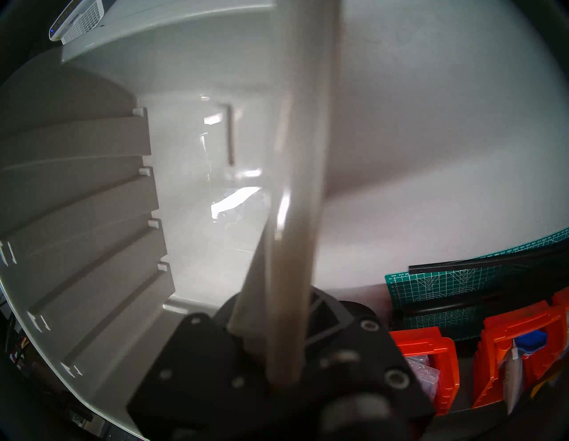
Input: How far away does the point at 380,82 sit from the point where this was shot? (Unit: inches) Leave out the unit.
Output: 6.6
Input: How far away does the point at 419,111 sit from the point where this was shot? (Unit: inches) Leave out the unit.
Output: 6.8
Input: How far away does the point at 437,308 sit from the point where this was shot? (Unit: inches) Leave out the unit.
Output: 11.7
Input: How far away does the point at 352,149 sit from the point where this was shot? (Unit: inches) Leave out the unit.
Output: 8.1
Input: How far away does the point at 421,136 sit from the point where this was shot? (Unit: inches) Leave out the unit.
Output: 7.2
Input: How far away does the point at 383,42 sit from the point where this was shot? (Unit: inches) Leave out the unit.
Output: 5.8
